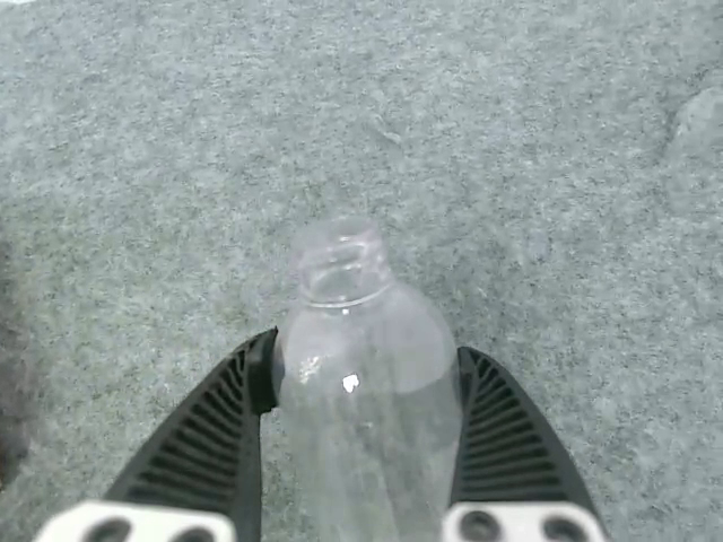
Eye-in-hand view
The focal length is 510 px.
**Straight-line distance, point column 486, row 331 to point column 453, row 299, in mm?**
20 mm

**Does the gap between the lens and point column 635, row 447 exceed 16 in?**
No

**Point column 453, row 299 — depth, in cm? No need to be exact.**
23 cm

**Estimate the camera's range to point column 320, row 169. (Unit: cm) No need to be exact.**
26 cm

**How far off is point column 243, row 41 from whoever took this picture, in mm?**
305 mm

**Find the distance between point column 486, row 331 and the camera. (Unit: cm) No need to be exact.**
22 cm

